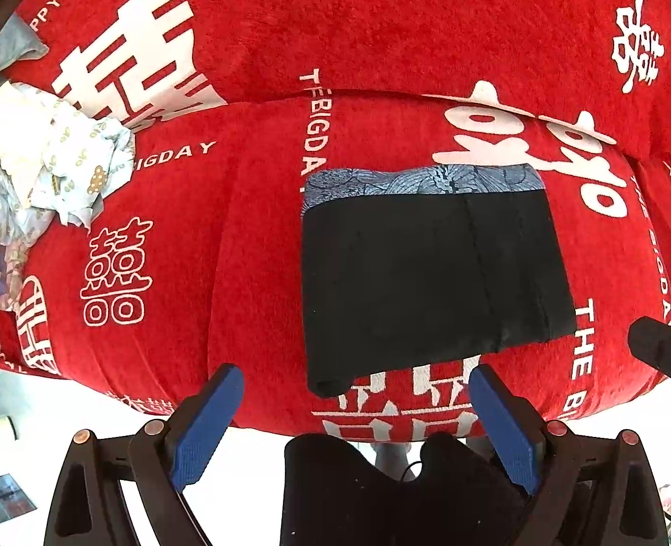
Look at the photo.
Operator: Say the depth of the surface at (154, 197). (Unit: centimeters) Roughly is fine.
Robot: 41 centimeters
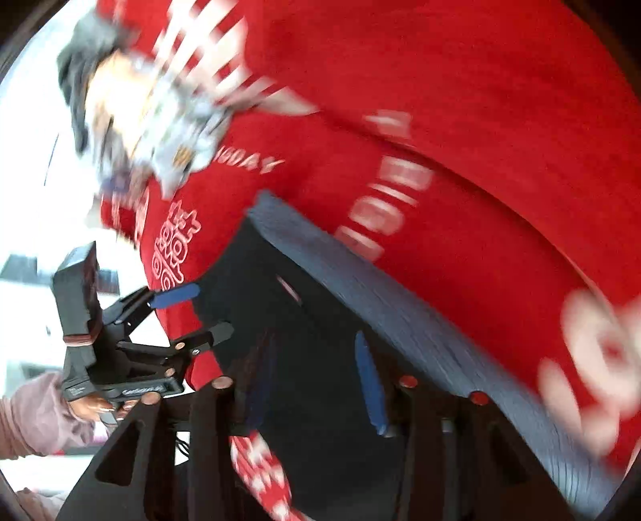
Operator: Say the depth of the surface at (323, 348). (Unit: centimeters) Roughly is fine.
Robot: 19 centimeters
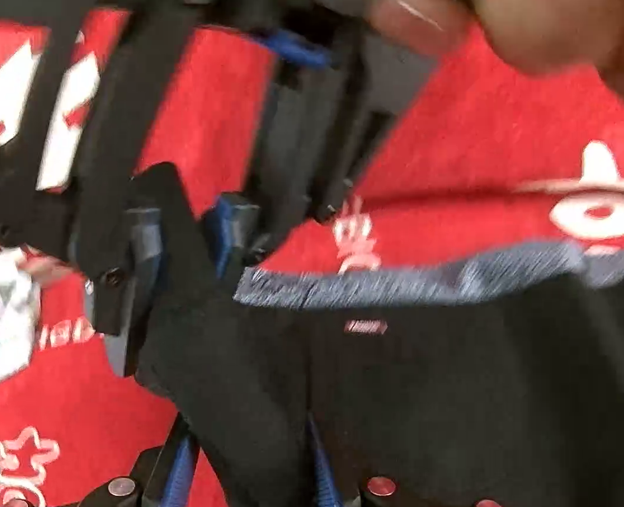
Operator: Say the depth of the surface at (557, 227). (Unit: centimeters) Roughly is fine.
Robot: 28 centimeters
